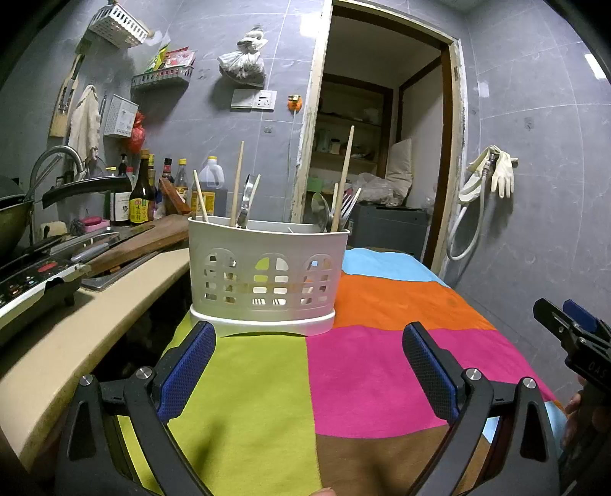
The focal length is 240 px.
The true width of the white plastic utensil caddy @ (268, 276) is 17.2 cm.
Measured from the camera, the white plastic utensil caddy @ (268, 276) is 24.0 cm away.
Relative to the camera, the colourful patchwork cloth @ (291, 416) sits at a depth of 15.4 cm.
